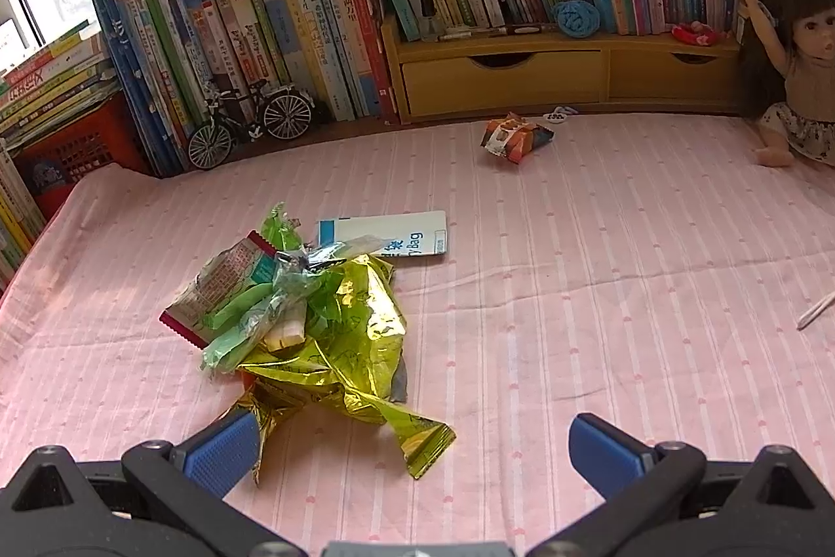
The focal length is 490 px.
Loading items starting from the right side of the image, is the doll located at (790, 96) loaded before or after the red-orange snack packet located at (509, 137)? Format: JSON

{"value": "before"}

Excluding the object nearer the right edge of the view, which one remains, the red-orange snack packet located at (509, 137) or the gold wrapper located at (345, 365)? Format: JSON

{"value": "the gold wrapper"}

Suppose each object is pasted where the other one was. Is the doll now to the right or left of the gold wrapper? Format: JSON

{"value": "left"}

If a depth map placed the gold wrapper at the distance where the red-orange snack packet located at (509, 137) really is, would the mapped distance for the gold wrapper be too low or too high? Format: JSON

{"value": "too high"}

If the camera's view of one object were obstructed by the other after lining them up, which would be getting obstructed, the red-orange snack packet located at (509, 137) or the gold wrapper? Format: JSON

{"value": "the red-orange snack packet"}

